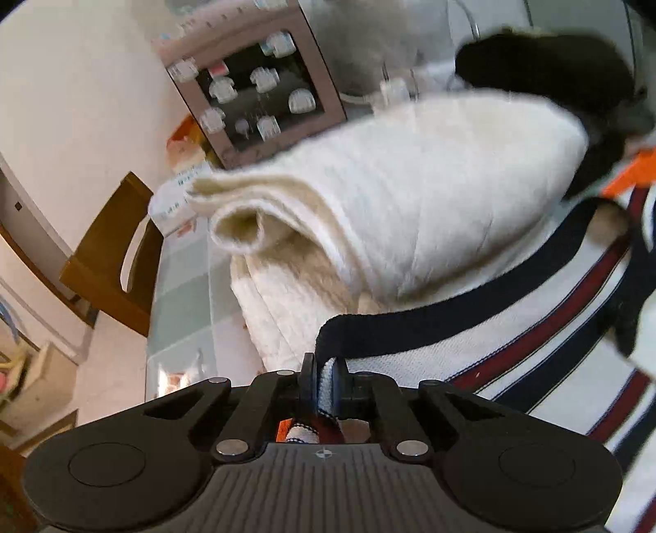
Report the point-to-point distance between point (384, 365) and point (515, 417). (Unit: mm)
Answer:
It comes to 95 mm.
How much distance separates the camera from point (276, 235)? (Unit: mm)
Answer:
203 mm.
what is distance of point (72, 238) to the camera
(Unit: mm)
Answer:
724 mm or so.
